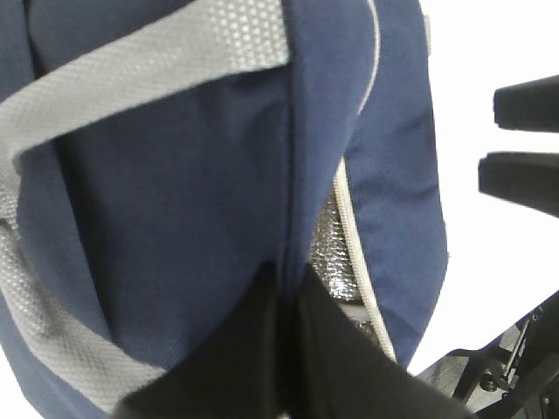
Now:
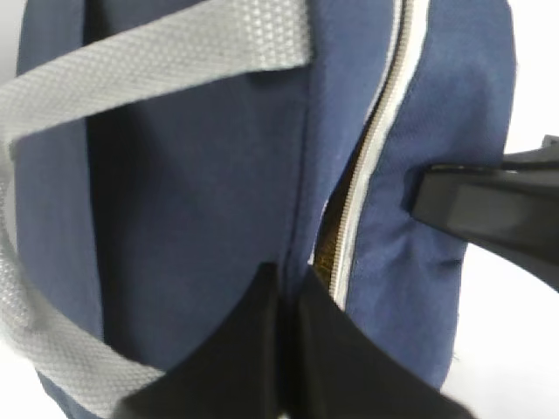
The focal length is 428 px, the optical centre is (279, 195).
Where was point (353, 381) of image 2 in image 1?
on the gripper
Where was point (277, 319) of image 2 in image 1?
on the gripper
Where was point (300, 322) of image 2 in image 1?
on the gripper
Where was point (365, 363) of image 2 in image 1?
on the gripper
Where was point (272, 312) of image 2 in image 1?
on the gripper
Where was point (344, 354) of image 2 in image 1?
on the gripper
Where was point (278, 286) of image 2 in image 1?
on the gripper
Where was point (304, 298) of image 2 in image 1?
on the gripper
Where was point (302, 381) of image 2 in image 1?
on the gripper
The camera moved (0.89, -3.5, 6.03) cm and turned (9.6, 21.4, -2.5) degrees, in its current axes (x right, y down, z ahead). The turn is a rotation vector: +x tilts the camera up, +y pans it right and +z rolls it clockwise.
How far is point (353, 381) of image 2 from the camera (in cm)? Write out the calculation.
In image 1: it moves with the camera, so can't triangulate
Depth ~ 6.5 cm
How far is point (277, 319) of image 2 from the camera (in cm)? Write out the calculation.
In image 1: it moves with the camera, so can't triangulate
Depth ~ 9.2 cm
